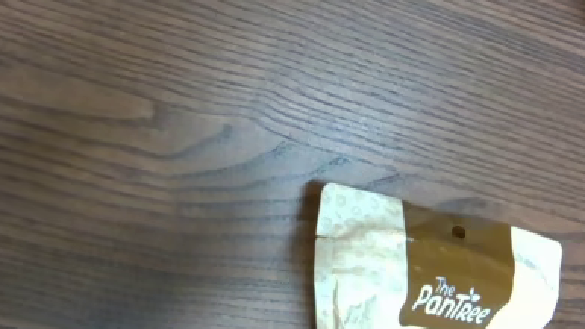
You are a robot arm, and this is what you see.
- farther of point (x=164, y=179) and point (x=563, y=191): Point (x=563, y=191)
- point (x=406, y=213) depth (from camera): 25.1 cm
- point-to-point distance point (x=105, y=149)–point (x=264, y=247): 9.4 cm
